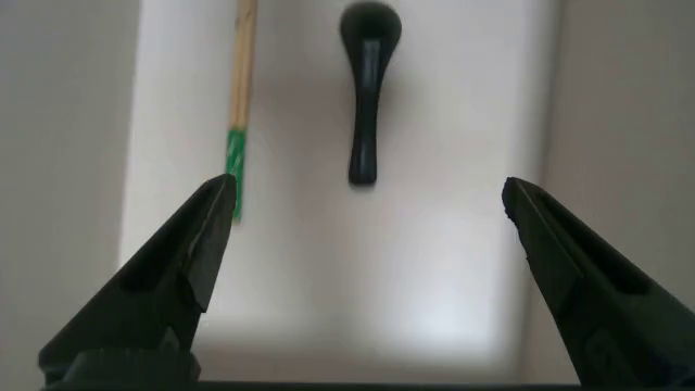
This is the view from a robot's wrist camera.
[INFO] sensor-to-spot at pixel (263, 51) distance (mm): 277
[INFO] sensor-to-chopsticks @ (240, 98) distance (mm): 275
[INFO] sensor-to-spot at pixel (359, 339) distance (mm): 299
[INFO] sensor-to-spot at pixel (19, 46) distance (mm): 178
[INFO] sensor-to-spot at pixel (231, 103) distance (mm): 274
